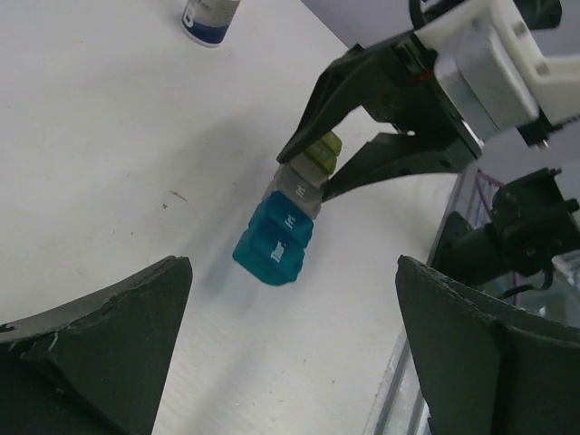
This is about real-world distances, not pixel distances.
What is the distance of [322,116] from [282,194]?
0.059m

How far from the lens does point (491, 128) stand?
0.510 ft

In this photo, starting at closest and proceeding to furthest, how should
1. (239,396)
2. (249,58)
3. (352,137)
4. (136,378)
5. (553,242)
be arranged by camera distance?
(136,378), (239,396), (553,242), (249,58), (352,137)

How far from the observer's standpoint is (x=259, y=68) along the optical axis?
0.448m

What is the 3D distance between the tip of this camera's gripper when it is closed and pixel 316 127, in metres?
0.127

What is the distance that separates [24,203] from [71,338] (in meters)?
0.200

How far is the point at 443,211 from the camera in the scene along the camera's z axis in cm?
51.1

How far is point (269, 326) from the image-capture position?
27.3 cm

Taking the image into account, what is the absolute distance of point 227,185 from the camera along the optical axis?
0.322 metres

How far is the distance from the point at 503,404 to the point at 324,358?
0.738ft

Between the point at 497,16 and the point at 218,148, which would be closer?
the point at 497,16

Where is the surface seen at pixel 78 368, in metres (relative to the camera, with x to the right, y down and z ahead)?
(-0.046, 0.032, 0.076)

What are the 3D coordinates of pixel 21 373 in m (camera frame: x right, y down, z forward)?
(-0.046, 0.026, 0.060)

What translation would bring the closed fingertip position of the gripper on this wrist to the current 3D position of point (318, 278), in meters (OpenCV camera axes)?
(0.025, 0.034, 0.174)

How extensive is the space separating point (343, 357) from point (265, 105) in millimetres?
285

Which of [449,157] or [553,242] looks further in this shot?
[553,242]

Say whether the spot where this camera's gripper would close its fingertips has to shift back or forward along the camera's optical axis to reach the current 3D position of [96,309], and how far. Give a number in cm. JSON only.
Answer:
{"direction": "back", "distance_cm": 6.2}

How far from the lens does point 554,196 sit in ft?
1.136

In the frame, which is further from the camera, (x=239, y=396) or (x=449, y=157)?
(x=239, y=396)

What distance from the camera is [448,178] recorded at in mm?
578

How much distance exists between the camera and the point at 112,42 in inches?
13.30

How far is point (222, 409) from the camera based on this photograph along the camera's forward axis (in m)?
0.225

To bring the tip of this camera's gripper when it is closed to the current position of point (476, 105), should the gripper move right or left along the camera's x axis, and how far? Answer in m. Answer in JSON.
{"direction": "right", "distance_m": 0.080}

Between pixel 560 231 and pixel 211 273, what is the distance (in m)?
0.326

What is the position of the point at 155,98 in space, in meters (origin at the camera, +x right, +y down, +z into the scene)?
(-0.126, -0.115, 0.330)

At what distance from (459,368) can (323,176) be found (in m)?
0.215

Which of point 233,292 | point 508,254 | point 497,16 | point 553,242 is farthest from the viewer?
point 508,254
